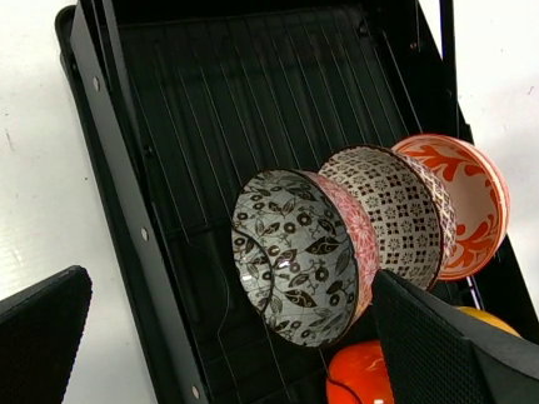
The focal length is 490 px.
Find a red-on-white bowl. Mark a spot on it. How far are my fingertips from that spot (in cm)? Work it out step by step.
Where the fingertips would meet: at (228, 277), depth ≈ 14.9 cm
Red-on-white bowl: at (470, 178), depth ≈ 38.2 cm
Forward = object depth - fingertip depth = 38.2 - 14.9 = 23.3 cm
Right of the fingertips ≈ 18.0 cm
Down from the fingertips ≈ -5.0 cm
Distance = √(forward² + right² + down²) = √(23.3² + 18.0² + (-5.0)²) = 29.9 cm
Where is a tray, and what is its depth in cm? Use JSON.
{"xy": [229, 88], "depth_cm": 39.9}
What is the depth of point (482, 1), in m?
0.614
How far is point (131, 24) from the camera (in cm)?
37.1
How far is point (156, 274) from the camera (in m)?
0.286
